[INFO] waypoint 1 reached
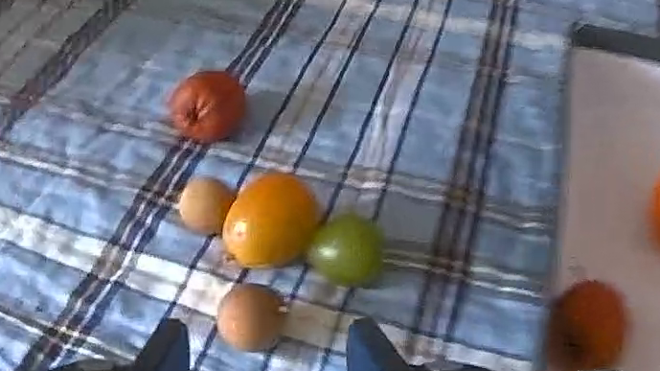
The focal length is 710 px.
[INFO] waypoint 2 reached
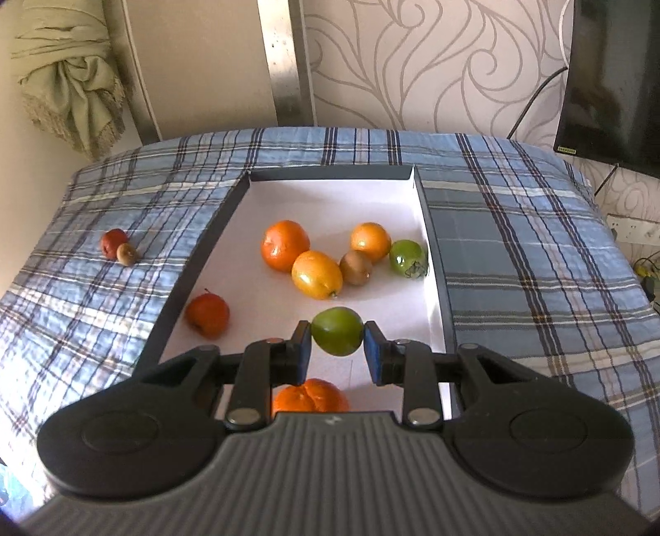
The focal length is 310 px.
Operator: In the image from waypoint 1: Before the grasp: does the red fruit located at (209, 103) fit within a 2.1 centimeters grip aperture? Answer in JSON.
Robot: {"result": false}
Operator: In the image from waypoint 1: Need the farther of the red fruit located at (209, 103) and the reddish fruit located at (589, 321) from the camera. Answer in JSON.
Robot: {"result": "red fruit"}
